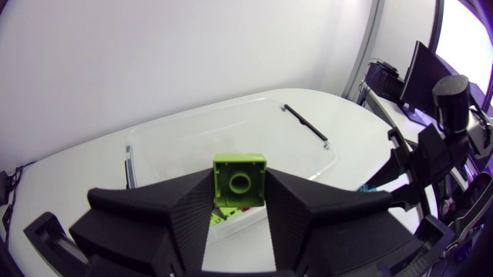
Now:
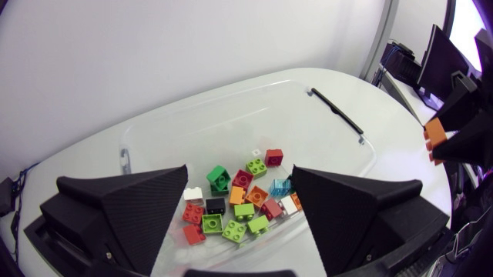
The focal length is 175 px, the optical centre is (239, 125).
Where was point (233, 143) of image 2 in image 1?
[217, 150]
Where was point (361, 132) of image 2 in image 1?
[325, 139]
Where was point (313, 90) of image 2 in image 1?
[285, 106]
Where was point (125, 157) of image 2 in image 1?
[130, 153]
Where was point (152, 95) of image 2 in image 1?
[148, 107]
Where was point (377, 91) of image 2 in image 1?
[358, 109]
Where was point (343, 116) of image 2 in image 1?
[310, 126]
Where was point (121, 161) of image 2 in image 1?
[127, 154]
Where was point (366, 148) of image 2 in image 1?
[329, 152]
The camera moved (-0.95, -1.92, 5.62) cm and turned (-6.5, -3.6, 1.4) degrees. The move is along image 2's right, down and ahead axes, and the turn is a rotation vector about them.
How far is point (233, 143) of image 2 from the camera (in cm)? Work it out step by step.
Same point in image 1: (217, 150)
Lens distortion: small
Without the rotation = (217, 150) rotated by (6.5, 3.6, -1.4) degrees = (229, 130)
Disparity in y = 130 - 143 = -13 px
Pixels from centre = 130 - 125 = 5 px
Depth = (focal length · move down - pixels from centre · move ahead) / disparity = (175 · (-1.92) - 5 · 5.62) / (-13) = (-336 - 28.1) / (-13) = -364.1 / (-13) = 28.0 cm
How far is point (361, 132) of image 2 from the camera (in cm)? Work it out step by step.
Same point in image 1: (325, 139)
Lens distortion: too large to triangulate
Estimated depth ≈ 19.3 cm
